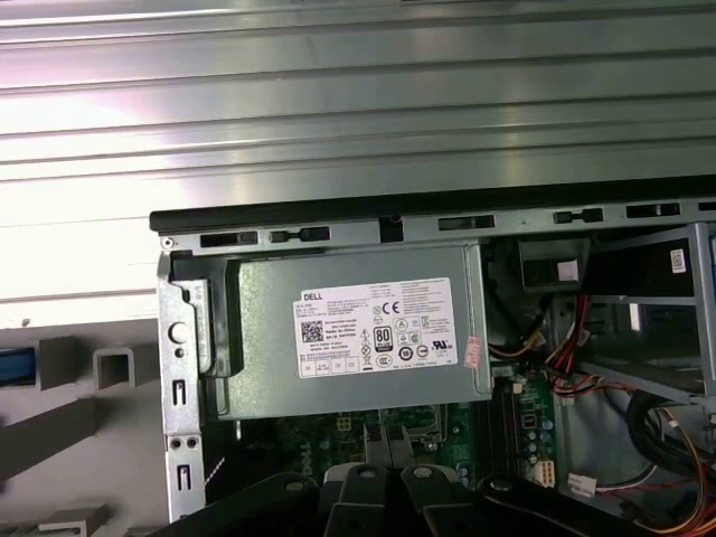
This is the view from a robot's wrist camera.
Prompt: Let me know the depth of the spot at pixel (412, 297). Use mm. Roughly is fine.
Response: 217

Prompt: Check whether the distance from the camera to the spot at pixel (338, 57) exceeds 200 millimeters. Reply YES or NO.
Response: YES.

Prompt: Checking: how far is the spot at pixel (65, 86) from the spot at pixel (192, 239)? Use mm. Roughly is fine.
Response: 286

